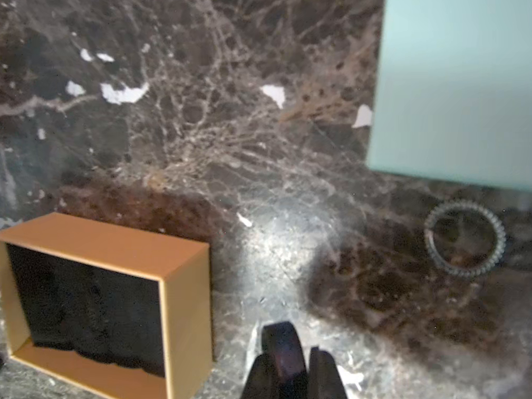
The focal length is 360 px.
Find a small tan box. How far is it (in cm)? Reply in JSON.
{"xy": [183, 338], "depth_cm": 11.4}
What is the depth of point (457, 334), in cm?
10.1
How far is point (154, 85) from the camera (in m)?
0.121
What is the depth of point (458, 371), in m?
0.103
